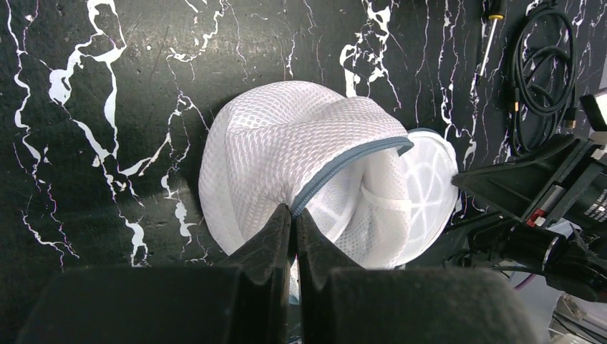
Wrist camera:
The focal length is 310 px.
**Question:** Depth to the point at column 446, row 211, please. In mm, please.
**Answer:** 374mm

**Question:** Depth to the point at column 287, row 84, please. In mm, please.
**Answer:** 226mm

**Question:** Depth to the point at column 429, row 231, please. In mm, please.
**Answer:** 363mm

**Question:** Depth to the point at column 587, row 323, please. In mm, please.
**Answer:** 621mm

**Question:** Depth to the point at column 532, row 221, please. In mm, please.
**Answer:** 316mm

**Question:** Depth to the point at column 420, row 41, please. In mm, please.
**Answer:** 313mm

